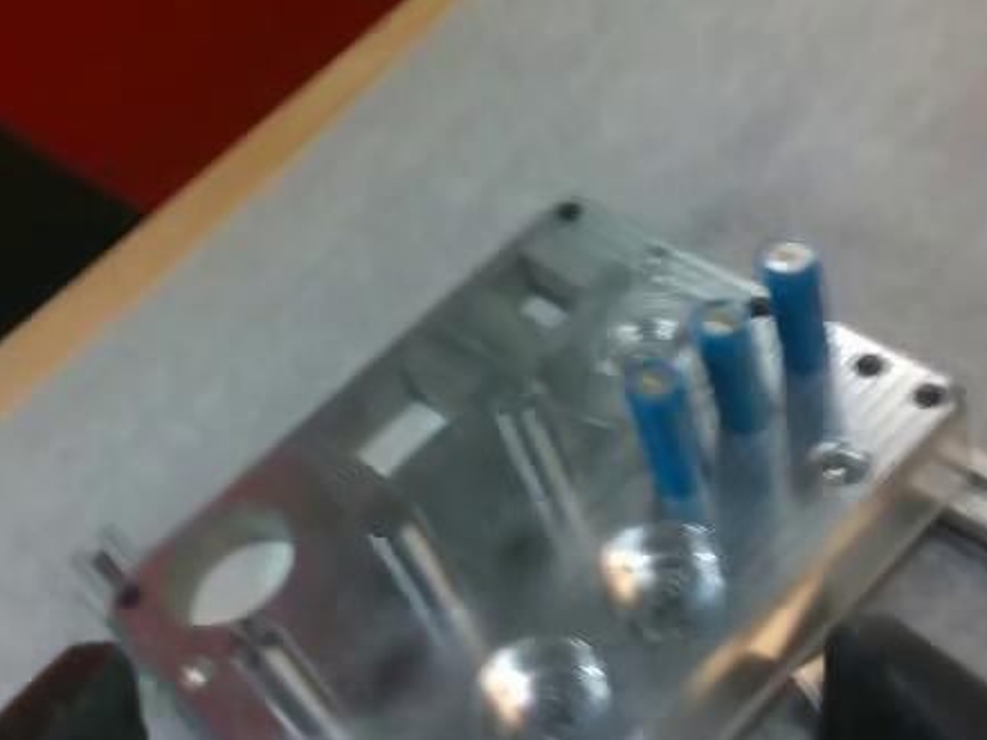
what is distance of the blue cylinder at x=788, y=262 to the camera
About 424 mm

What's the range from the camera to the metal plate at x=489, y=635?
About 424 mm

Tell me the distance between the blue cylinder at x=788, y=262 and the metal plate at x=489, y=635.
About 148 mm

